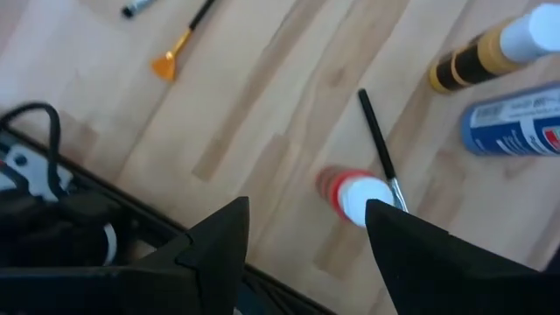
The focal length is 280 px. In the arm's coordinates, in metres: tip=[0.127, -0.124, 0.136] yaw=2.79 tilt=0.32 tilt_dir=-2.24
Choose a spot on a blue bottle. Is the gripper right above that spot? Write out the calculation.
Blue bottle: pixel (516, 131)
Going straight down, the gripper lands at: (278, 174)
Gap right in the image: about 0.157 m
Gap up in the image: about 0.034 m
Image right, in the arm's axes = (cos(yaw), sin(yaw)) = (cos(2.79), sin(2.79)) = (-0.939, 0.344)
Image up, in the arm's axes = (-sin(yaw), cos(yaw)) = (-0.344, -0.939)
Move = gap right * image right + gap up * image up = 0.157 * (-0.939, 0.344) + 0.034 * (-0.344, -0.939) = (-0.159, 0.022) m
Target = tip + move = (0.127, -0.124) + (-0.159, 0.022) = (-0.032, -0.102) m
Distance to move = sqrt((-0.159)^2 + 0.022^2) = 0.161 m
Lined up (within 0.02 m)? 0.161 >= 0.02, so no
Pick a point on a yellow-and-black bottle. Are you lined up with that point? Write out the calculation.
Yellow-and-black bottle: pixel (486, 52)
Going straight down, the gripper lands at: (278, 174)
Gap right in the image: about 0.128 m
Gap up in the image: about 0.084 m
Image right, in the arm's axes = (cos(yaw), sin(yaw)) = (cos(2.79), sin(2.79)) = (-0.939, 0.344)
Image up, in the arm's axes = (-sin(yaw), cos(yaw)) = (-0.344, -0.939)
Move = gap right * image right + gap up * image up = 0.128 * (-0.939, 0.344) + 0.084 * (-0.344, -0.939) = (-0.149, -0.035) m
Target = tip + move = (0.127, -0.124) + (-0.149, -0.035) = (-0.022, -0.159) m
Distance to move = sqrt((-0.149)^2 + (-0.035)^2) = 0.153 m
Lined up (within 0.02 m)? 0.153 >= 0.02, so no
